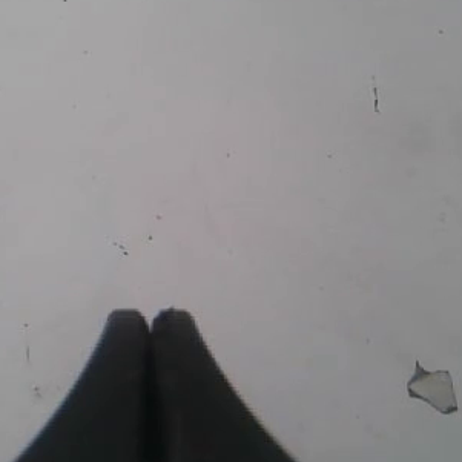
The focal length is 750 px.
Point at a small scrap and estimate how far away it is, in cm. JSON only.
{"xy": [433, 389], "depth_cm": 30.1}
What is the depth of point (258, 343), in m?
0.298
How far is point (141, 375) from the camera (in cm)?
9.4
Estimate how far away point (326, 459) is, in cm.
26.6
